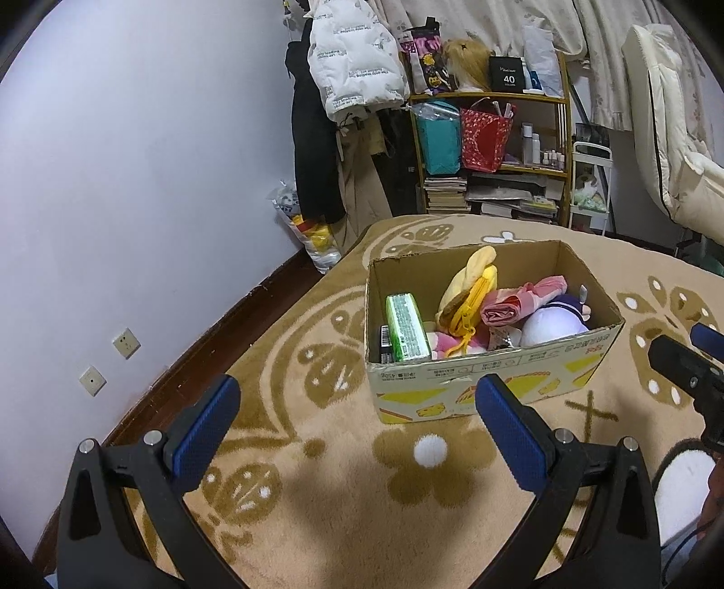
Prompt: In terms of distance from the camera, does the spot at (x=470, y=290) exceed the point at (x=565, y=118)? Answer yes or no.
Response: No.

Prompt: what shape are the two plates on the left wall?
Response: roughly square

Prompt: What's the distance to the cardboard box at (x=458, y=388) from the camera position? Use centimetres. Leave out the unit.
Response: 21.6

Prompt: which is deeper the point at (x=512, y=266) or the point at (x=429, y=379)
Response: point at (x=512, y=266)

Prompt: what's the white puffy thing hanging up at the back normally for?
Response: It looks like a padded jacket, which is worn to keep warm.

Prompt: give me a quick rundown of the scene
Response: An open cardboard box of mixed items sits on a tan and brown patterned blanket, with dark gripper fingers with blue pads in the foreground. Behind it are hanging clothes, a shelf crammed with bags and bottles, and a cream padded chair on the right. A plain pale wall runs down the left side.

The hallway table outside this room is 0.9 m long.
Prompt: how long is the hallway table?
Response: 0.9 m

